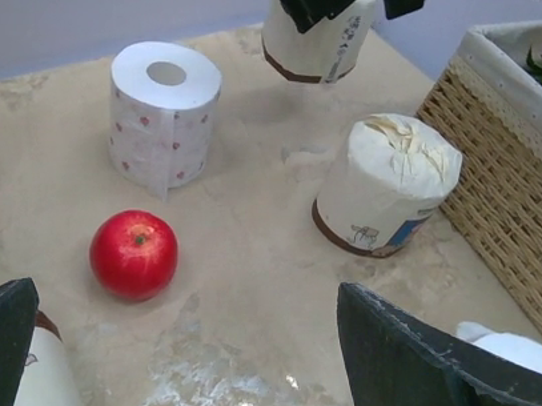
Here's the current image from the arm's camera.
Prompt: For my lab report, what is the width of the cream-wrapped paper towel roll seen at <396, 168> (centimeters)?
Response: Close to 10.4 cm.

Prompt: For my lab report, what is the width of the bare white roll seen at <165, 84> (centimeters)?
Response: Close to 10.4 cm.

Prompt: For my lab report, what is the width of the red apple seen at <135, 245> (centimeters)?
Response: Close to 7.5 cm.

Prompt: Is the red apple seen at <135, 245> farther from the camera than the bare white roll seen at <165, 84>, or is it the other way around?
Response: The bare white roll is more distant.

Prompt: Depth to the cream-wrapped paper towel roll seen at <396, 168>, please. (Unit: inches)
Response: Maybe 18.6 in.

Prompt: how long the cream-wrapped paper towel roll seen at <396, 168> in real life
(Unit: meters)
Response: Maybe 0.148 m.

